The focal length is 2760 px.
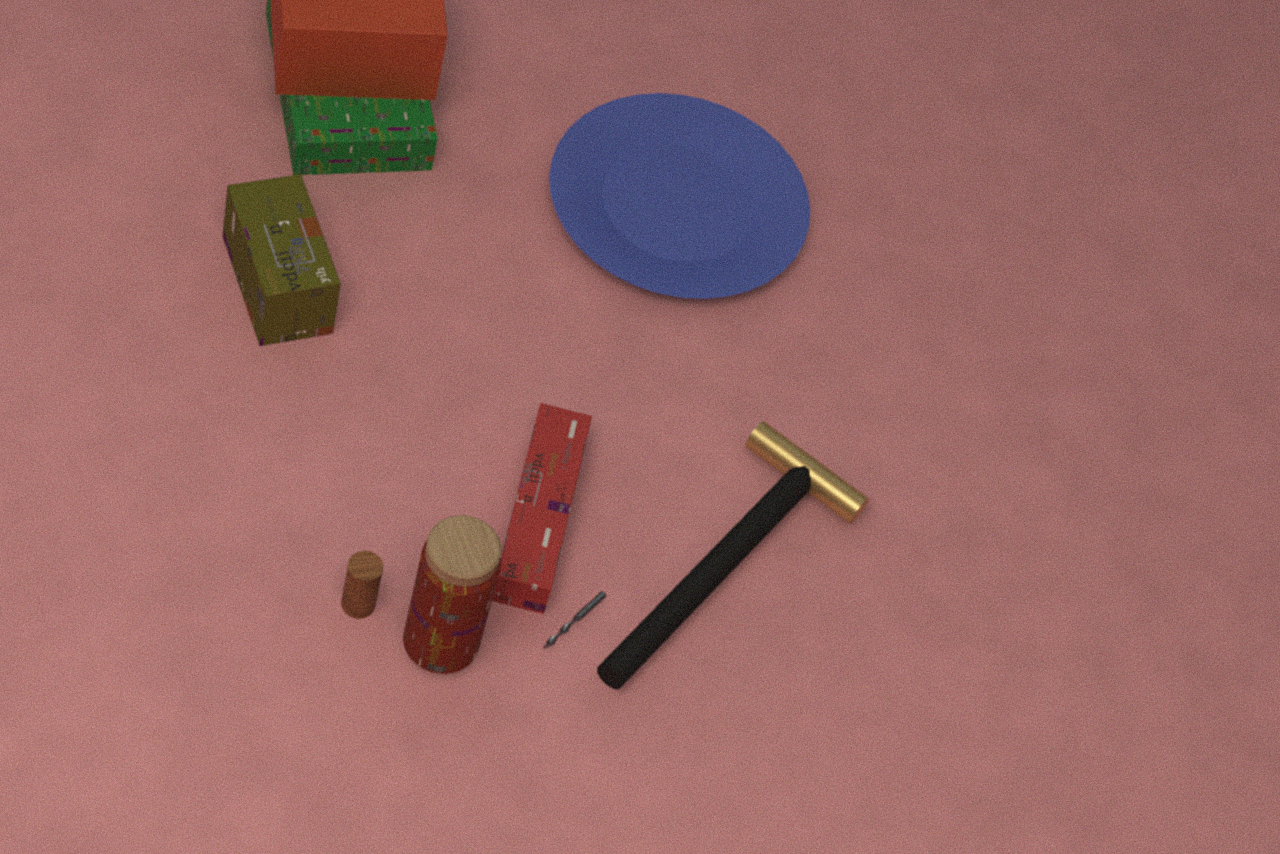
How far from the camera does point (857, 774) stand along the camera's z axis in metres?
2.152

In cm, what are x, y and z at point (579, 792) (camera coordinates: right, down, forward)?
(-4.6, 27.8, 209.8)

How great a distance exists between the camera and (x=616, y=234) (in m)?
2.417

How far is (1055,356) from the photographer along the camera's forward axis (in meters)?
2.436

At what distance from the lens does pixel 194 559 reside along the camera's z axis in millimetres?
2154

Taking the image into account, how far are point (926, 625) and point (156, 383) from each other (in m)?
0.656

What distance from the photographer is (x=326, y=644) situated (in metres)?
2.132

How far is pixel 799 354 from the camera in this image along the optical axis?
7.822 feet

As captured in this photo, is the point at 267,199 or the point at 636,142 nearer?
the point at 267,199

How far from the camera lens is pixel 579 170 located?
2.444m

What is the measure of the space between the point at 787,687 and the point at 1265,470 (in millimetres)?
509

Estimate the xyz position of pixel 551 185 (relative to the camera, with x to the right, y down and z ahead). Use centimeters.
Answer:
(-7.8, -21.2, 242.2)

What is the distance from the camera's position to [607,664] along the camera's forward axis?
2.140 m

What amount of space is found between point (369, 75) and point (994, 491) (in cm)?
64.3

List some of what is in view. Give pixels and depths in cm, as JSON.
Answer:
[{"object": "jar", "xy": [452, 594], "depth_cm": 203.6}]

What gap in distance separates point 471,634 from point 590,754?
133 mm

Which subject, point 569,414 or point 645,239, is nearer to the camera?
point 569,414
